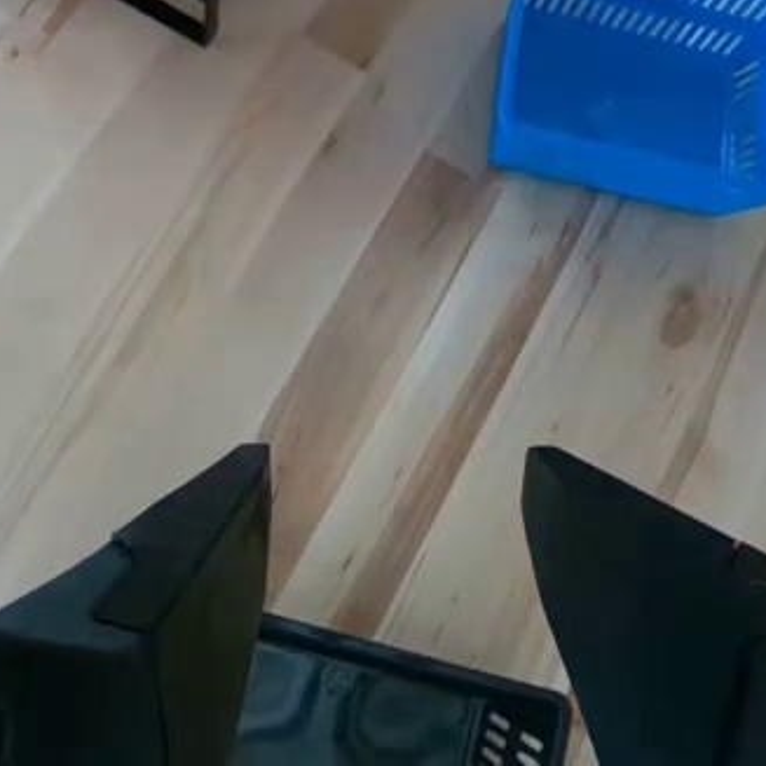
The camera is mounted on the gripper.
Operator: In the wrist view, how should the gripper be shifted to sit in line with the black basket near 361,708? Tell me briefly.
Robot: About 3 mm left and 191 mm down.
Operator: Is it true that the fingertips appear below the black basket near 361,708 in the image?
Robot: No.
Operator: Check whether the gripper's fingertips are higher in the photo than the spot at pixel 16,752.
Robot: Yes.
